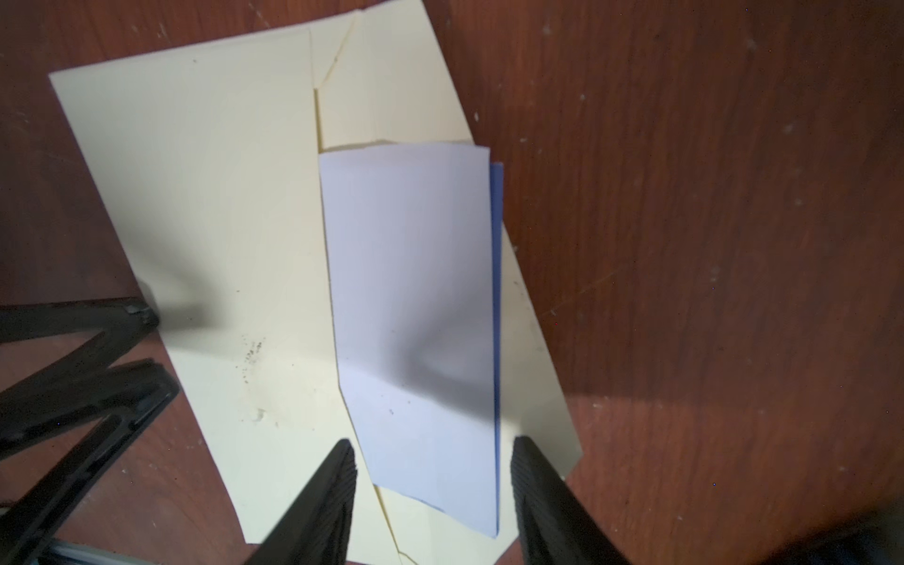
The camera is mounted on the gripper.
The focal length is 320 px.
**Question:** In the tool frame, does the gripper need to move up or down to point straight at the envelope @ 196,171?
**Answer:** Shift up.

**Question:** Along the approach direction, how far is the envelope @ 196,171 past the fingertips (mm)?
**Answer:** 48 millimeters more.

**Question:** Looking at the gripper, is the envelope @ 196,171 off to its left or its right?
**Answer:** Should be left.

